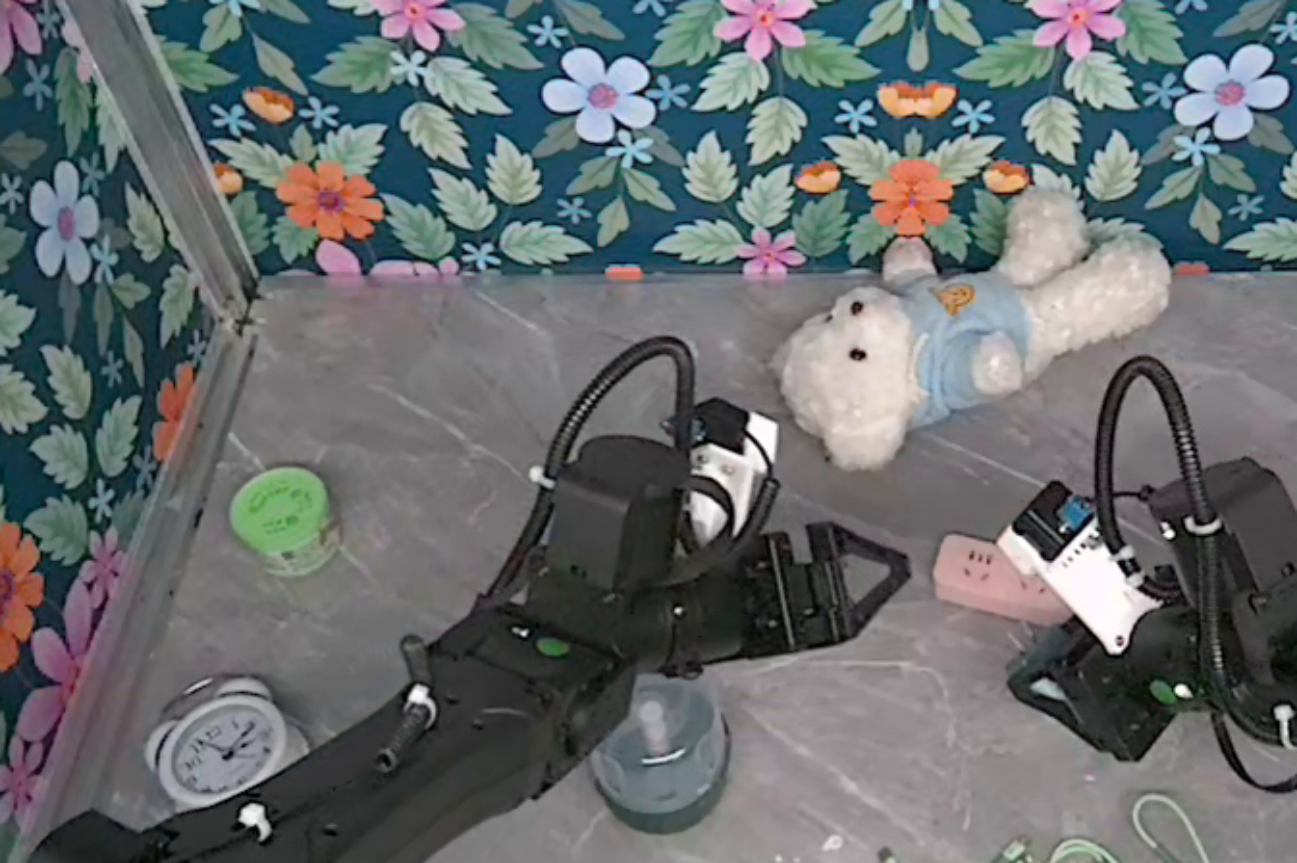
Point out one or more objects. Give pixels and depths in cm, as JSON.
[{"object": "green round container", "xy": [282, 513], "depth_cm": 102.0}]
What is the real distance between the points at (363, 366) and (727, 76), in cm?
38.9
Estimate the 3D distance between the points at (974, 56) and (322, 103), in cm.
51.6
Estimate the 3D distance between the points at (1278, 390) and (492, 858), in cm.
70.4
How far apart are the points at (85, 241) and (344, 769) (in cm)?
70.1
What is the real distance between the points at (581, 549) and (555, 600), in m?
0.032
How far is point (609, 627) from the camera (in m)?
0.681
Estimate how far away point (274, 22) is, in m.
1.058
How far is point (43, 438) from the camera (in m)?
1.005
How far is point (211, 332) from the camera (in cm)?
124.9
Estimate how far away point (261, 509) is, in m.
1.022
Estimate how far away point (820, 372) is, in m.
1.072
